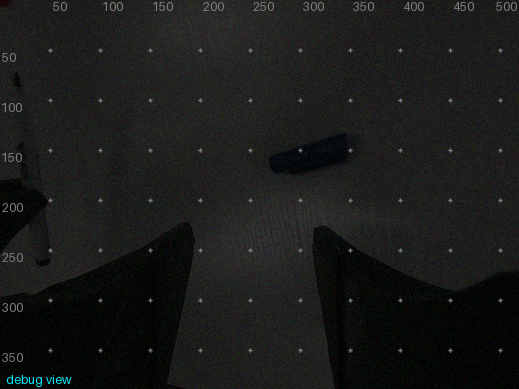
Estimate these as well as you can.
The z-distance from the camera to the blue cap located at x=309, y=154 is six inches.
